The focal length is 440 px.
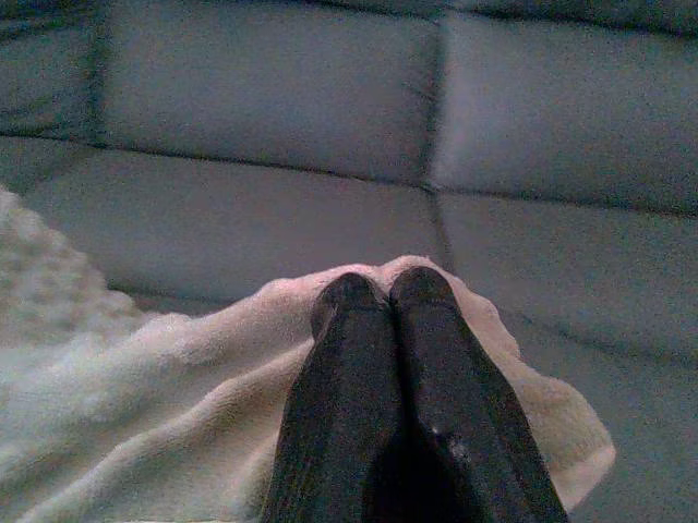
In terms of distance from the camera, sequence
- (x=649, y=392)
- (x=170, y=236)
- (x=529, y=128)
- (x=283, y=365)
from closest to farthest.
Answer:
(x=283, y=365), (x=649, y=392), (x=170, y=236), (x=529, y=128)

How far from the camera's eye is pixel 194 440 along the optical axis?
0.095 m

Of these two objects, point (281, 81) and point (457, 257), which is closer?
point (457, 257)

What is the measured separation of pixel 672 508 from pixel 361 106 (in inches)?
23.97

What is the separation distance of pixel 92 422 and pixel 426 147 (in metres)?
0.684

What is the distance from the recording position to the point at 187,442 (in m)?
0.095

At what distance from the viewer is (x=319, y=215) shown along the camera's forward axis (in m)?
0.597

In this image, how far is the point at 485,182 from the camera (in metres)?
0.710

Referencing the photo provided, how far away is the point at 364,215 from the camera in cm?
61.5

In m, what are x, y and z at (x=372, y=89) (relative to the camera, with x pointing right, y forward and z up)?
(0.037, 0.698, 0.264)

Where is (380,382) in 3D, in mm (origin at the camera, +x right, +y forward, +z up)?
(4, 62, -18)

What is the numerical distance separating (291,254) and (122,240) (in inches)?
7.77

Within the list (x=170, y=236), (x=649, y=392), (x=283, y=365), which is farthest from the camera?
(x=170, y=236)

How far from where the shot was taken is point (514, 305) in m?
0.482

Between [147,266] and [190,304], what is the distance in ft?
0.263

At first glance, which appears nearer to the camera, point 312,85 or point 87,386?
point 87,386

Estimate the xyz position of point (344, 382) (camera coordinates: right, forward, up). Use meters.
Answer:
(-0.001, 0.061, -0.018)

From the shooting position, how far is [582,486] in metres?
0.089

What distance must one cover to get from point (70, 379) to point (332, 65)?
0.669m

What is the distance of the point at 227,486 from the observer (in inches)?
3.52

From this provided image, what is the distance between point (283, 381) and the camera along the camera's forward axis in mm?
100

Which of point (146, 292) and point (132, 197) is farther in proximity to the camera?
point (132, 197)
